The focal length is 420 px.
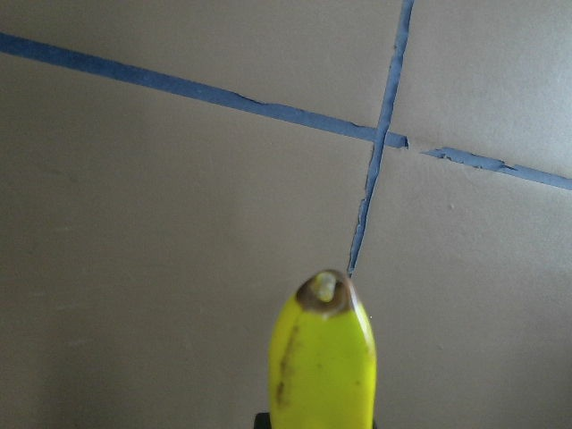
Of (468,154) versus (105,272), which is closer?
(105,272)

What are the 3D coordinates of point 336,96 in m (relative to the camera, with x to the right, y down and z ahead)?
(0.035, -0.085, 0.291)

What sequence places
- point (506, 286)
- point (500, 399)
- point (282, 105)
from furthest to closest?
point (500, 399) > point (506, 286) > point (282, 105)

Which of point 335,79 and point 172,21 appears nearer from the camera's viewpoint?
point 172,21

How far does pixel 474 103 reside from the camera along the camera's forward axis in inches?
13.08

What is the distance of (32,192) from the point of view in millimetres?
238

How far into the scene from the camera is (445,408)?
38.5cm

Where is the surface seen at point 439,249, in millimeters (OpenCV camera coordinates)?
(128, 27, 348)

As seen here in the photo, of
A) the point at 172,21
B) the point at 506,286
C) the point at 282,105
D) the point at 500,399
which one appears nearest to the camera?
the point at 172,21

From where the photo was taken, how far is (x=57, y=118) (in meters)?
0.236

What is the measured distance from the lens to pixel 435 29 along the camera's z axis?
30.8cm

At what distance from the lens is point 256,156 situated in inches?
11.00

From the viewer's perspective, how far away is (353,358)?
0.123 meters

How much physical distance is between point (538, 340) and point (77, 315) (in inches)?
16.37

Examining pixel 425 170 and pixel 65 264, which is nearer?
pixel 65 264

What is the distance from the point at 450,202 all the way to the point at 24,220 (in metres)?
0.304

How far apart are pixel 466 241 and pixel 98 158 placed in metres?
0.293

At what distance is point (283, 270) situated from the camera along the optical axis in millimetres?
302

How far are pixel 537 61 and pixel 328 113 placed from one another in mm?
198

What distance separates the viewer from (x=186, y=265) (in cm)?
27.7

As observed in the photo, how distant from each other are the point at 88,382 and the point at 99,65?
0.197 m

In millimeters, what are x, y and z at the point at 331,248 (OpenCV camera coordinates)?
(34, 24, 312)

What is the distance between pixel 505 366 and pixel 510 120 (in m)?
0.235
